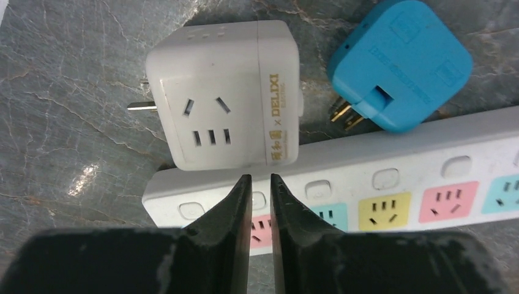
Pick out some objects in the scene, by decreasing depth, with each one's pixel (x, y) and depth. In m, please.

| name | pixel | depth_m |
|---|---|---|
| white power strip | [462, 170] | 0.159 |
| blue plug adapter | [401, 63] | 0.135 |
| white cube power adapter | [228, 95] | 0.101 |

